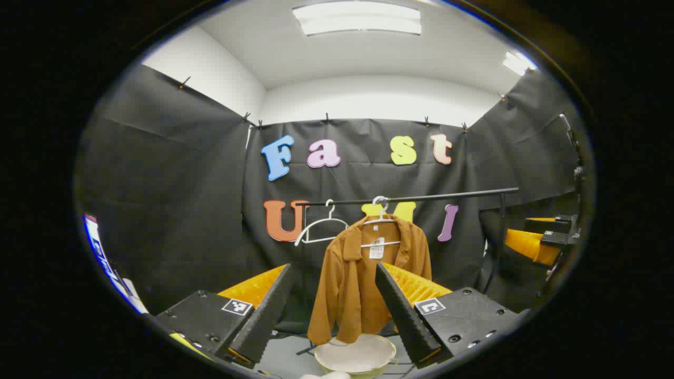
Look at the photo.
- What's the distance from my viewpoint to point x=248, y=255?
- 0.938 m
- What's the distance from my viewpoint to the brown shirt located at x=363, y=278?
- 0.497 m
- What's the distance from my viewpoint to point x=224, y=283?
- 0.696 m
